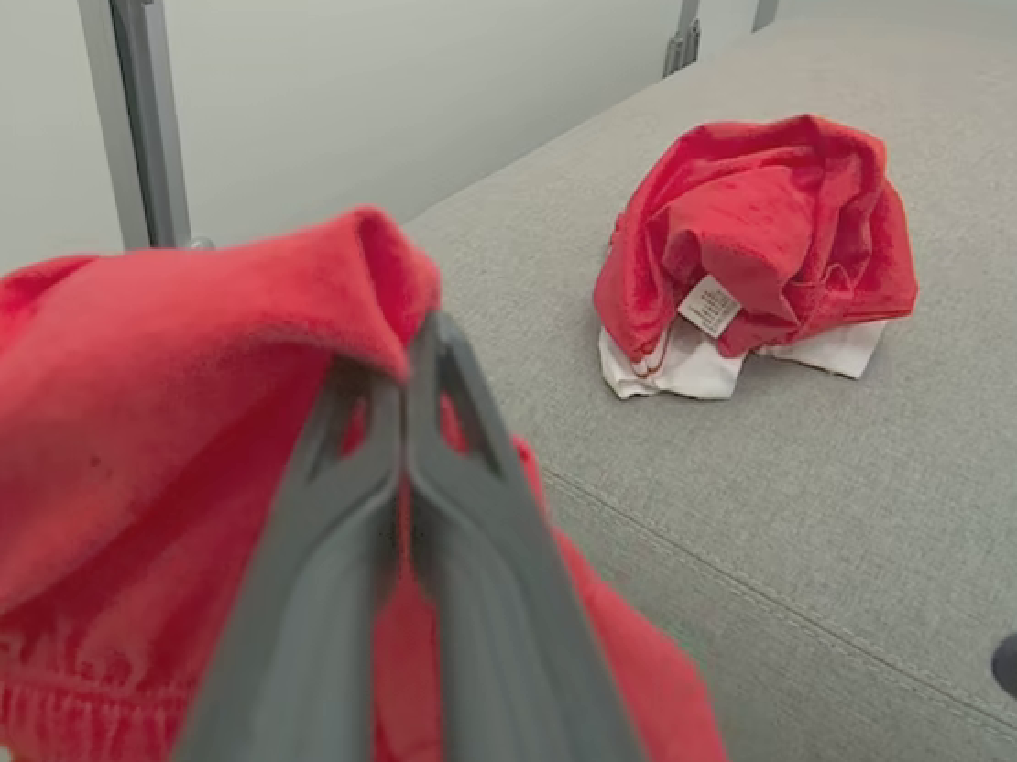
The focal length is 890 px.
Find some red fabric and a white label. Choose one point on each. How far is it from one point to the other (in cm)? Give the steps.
Red fabric: pixel (763, 211), depth: about 43.5 cm
White label: pixel (706, 308), depth: about 46.6 cm
Difference in the image plane: about 5.2 cm
Depth difference = 46.6 - 43.5 = 3.1 cm
Distance = sqrt(difference in the image plane^2 + depth difference^2) = sqrt(5.2^2 + 3.1^2) = 6.1 cm
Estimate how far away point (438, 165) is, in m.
1.125
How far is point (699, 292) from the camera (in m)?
0.468
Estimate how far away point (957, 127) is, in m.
0.751
